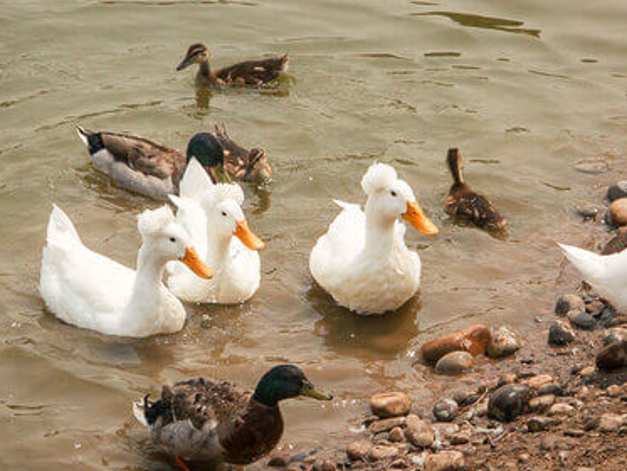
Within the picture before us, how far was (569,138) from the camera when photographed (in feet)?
37.3

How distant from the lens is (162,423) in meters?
7.41

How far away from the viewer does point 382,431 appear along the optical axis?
7738 mm

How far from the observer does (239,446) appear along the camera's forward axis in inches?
281

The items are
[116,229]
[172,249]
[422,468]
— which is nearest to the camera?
[422,468]

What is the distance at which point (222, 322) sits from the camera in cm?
922

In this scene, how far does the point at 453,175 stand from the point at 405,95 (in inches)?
60.5

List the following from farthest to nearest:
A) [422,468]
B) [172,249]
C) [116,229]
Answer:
1. [116,229]
2. [172,249]
3. [422,468]

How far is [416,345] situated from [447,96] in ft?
12.1

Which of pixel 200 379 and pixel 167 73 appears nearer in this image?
pixel 200 379

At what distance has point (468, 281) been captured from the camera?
9.60 meters

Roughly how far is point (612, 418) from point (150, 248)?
3279 millimetres

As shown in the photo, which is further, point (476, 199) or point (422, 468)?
point (476, 199)

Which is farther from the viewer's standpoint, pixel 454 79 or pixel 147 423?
pixel 454 79

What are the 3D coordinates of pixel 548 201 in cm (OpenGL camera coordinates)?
(187, 28, -1054)

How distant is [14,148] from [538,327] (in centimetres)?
462

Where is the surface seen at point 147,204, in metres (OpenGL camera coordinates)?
(-1.35, 0.25, -10.63)

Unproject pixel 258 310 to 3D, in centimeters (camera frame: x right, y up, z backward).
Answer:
(-40, -53, -937)

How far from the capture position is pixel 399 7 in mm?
13341

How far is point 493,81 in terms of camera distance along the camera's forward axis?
40.0 feet

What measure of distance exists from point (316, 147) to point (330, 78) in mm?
1132

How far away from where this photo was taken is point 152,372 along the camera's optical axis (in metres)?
8.56

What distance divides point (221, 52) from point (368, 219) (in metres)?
4.07
